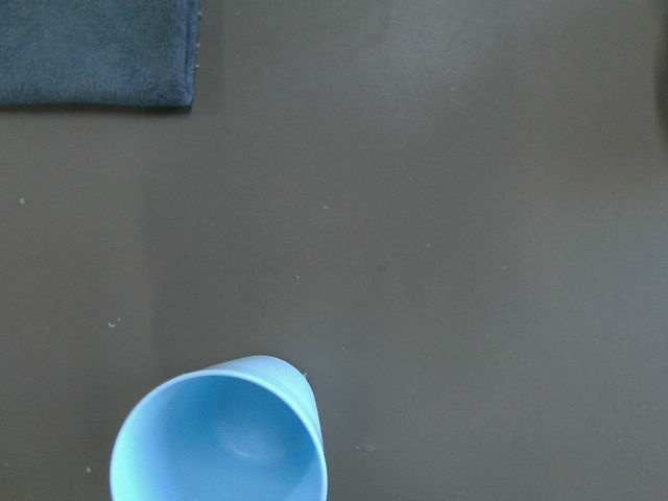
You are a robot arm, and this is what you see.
What is the distance between the camera and the spot at pixel column 487, row 32? Write numbers in words.
Ten inches

I'm wondering how far the spot at pixel column 22, row 463 is from the spot at pixel column 553, row 33. Write numbers in words.
Fourteen inches

Could you work out the distance between the spot at pixel column 288, row 426 and the spot at pixel column 71, row 305? Write numbers in words.
Five inches

